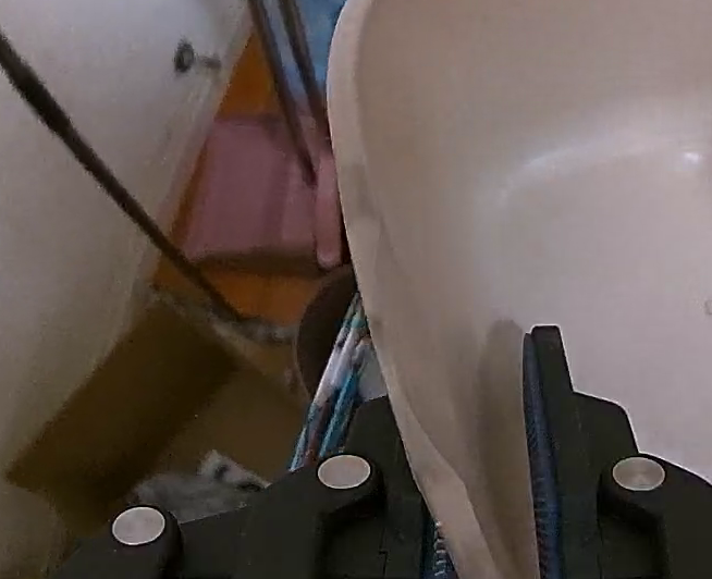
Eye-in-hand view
Q1. Please report the distance between the lens and point 158,444. Reply in plain English.
A1. 894 mm or so.

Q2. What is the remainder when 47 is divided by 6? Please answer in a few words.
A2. The remainder is 5

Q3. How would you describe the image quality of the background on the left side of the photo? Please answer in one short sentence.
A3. The background on the left appears blurry and lacks fine detail.

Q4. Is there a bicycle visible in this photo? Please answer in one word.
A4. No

Q5. If you measured from the camera, how much farther would point 110,37 be than point 622,69? Reply in plain English.
A5. That's about 651 mm.

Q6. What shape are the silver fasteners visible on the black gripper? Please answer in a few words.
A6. Round

